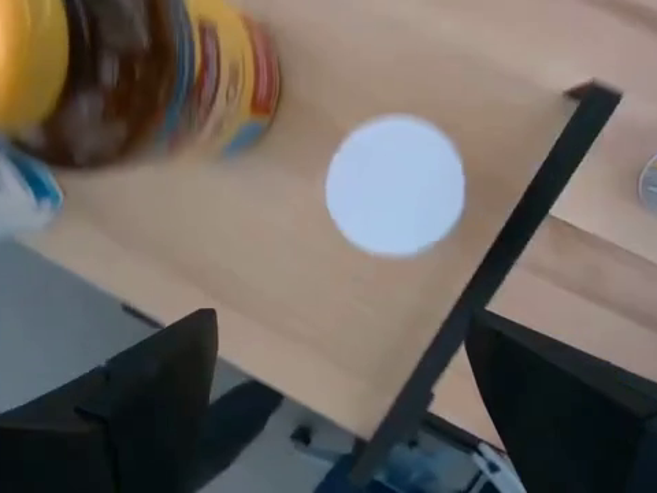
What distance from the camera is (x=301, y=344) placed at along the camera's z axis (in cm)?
23.7

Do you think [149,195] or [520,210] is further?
[149,195]

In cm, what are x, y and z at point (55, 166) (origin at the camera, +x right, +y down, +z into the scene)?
(-8.6, -2.5, 13.4)

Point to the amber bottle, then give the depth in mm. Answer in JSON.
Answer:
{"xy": [144, 69], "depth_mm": 116}

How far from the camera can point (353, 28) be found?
19.2 centimetres

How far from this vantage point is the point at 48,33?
0.310 feet

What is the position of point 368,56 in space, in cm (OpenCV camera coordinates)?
(1.7, -8.2, 19.4)

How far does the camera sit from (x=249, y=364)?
0.250m

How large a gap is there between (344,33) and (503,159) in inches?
3.44

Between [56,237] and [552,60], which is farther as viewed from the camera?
[552,60]

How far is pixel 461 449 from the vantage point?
0.393m

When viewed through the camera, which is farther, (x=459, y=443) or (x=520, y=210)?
(x=459, y=443)

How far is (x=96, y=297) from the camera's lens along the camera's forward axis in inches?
54.03

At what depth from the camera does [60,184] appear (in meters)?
0.250

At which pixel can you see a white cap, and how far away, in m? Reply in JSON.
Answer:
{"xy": [397, 185], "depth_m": 0.144}

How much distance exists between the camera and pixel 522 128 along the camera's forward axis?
0.186 metres

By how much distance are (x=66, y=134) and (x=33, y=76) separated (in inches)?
1.08

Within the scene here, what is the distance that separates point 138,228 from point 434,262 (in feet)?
0.528

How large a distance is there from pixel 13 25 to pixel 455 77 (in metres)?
0.157
